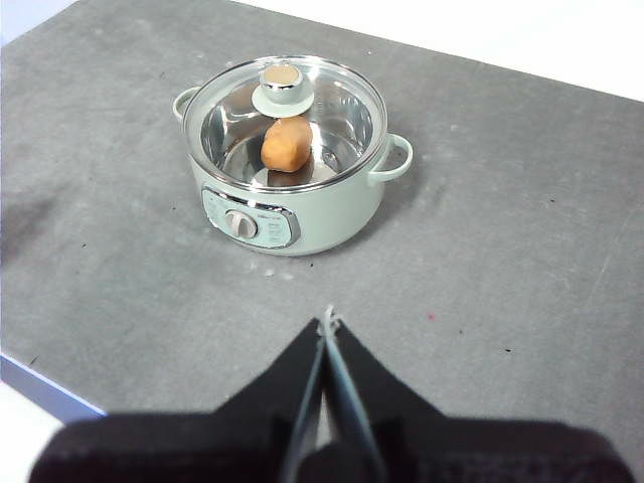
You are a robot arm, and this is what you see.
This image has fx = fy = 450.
* **measured depth of the point at (179, 177):** 65.9 cm
* **camera-to-lid seen at (343, 101) distance:** 57.8 cm
* **estimated 3D distance, the orange-brown potato seen at (284, 143) to the lid seen at (343, 101):** 9.5 cm
* **more distant: the point at (45, 127) or the point at (203, 313):** the point at (45, 127)
